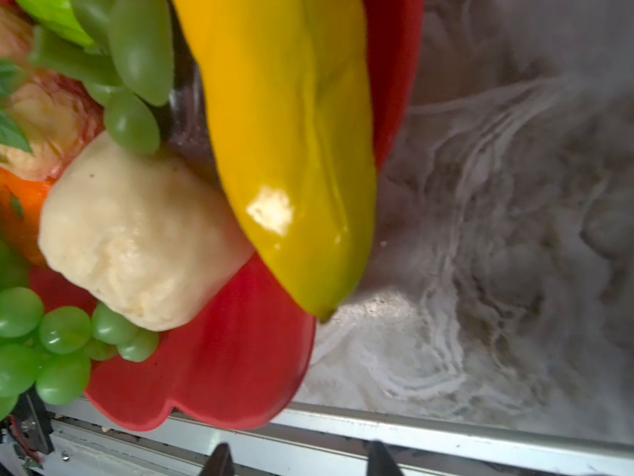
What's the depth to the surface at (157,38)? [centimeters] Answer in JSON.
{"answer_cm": 7.5}

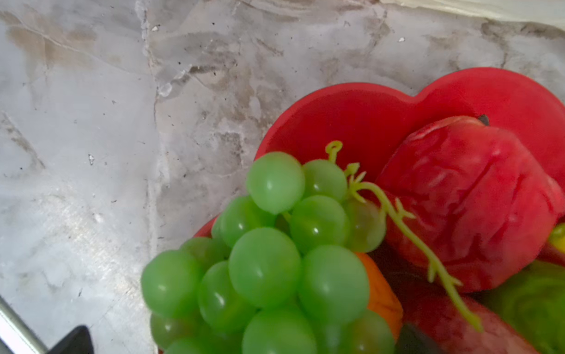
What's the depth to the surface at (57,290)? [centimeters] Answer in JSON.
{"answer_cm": 15.6}

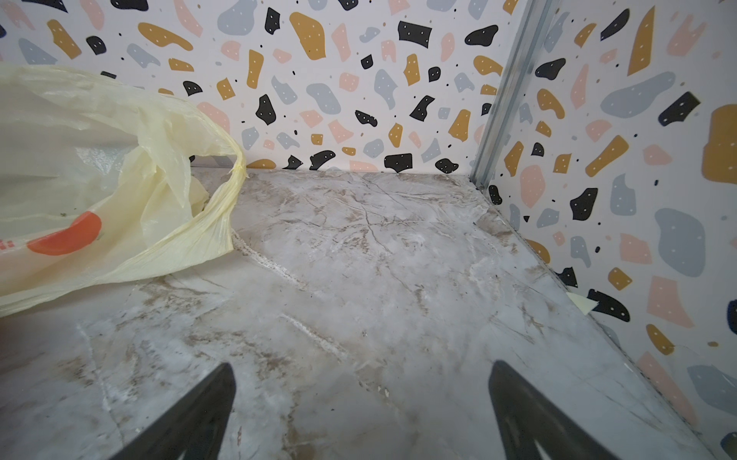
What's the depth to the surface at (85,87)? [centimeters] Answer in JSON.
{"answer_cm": 24.9}

